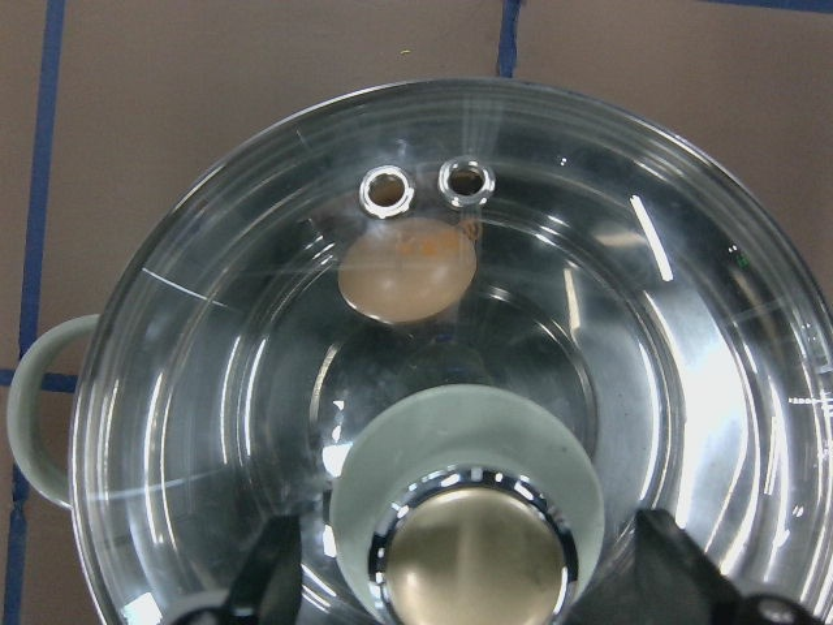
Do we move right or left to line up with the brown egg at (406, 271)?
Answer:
left
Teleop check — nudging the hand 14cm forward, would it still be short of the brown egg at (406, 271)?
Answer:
no
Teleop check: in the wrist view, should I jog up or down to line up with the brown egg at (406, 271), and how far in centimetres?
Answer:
up 6.7cm
